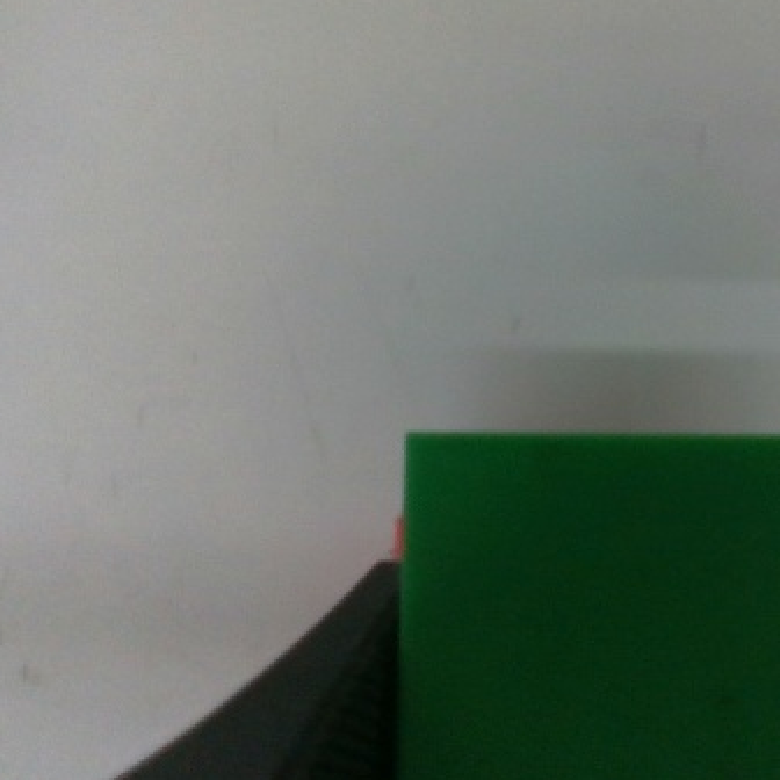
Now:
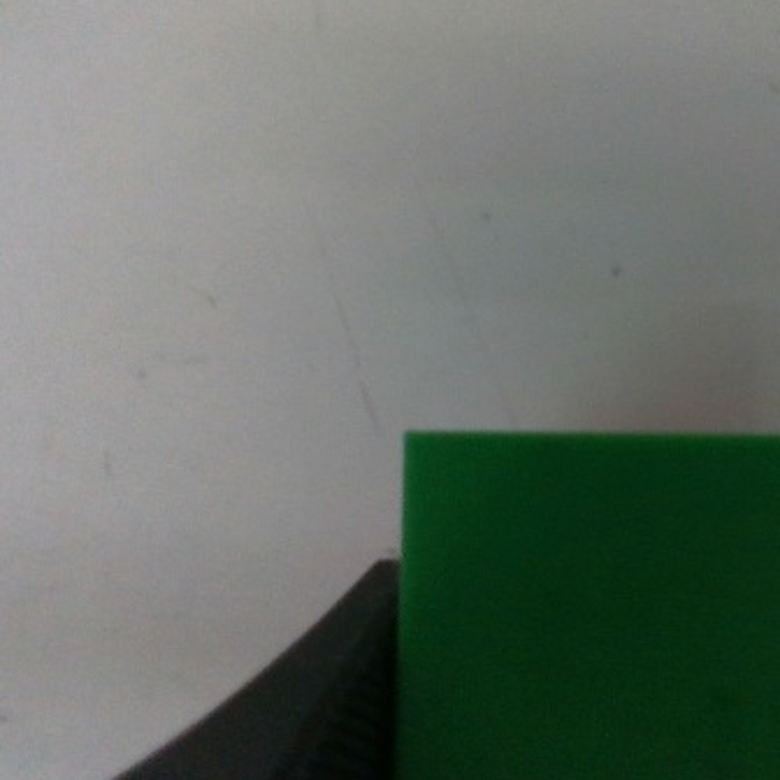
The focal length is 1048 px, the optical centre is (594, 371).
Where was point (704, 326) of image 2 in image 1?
[597, 355]
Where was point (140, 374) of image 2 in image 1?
[142, 404]
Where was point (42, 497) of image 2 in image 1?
[68, 503]
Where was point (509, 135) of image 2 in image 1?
[435, 203]
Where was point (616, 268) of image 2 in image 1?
[523, 309]
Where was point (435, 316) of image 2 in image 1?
[375, 353]
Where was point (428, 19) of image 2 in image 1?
[369, 110]
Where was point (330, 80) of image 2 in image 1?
[290, 163]
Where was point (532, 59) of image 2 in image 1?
[454, 139]
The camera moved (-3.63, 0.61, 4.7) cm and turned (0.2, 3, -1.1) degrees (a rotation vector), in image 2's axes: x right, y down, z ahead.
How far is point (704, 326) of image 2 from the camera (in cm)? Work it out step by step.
Match in image 1: (597, 355)
Lens distortion: small
Corrected for the turn = (597, 355) rotated by (-0.2, -3, 1.1) degrees = (542, 358)
Shift in x = 542 − 704 = -162 px
Pixels from centre = 542 − 594 = -52 px
Depth = (focal length × move right − pixels from centre × move ahead) ÷ shift = (1048 × (-3.63) − (-52) × 4.7) ÷ (-162) = (-3804.24 − (-244.4)) ÷ (-162) = -3559.84 ÷ (-162) = 22.0 cm
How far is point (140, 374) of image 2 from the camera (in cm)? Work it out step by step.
Match in image 1: (142, 404)
Lens distortion: small
Corrected for the turn = (142, 404) rotated by (-0.2, -3, 1.1) degrees = (75, 399)
Shift in x = 75 − 140 = -65 px
Pixels from centre = 75 − 594 = -519 px
Depth = (focal length × move right − pixels from centre × move ahead) ÷ shift = (1048 × (-3.63) − (-519) × 4.7) ÷ (-65) = (-3804.24 − (-2439.3)) ÷ (-65) = -1364.94 ÷ (-65) = 21.0 cm
